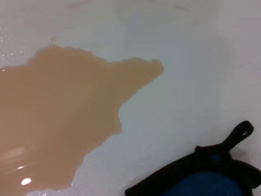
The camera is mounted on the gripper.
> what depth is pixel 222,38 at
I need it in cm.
Its depth is about 23.3 cm.
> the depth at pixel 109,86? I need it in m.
0.211 m or so.
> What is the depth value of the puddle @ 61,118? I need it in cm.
Its depth is about 20.0 cm.
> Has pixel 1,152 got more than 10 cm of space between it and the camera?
yes
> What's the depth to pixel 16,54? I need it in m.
I'd estimate 0.211 m.
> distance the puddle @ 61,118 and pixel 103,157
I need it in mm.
That's roughly 46 mm.
